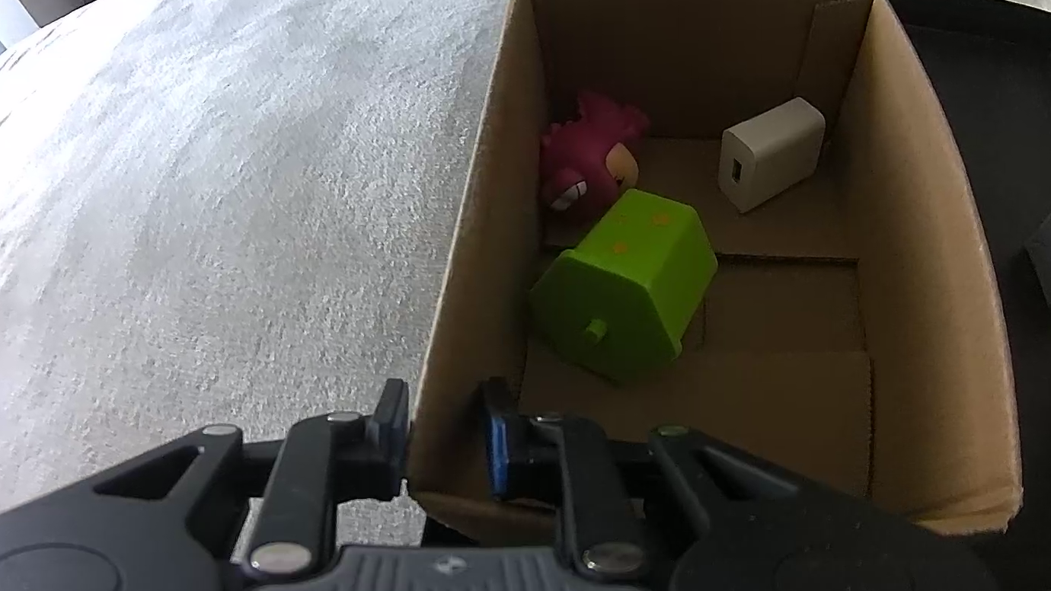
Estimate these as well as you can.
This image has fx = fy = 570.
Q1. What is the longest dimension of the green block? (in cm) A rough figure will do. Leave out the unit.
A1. 7

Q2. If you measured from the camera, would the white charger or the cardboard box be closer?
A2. cardboard box

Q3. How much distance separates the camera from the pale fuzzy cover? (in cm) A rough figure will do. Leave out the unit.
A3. 37

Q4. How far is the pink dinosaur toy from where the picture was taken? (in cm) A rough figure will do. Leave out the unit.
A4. 21

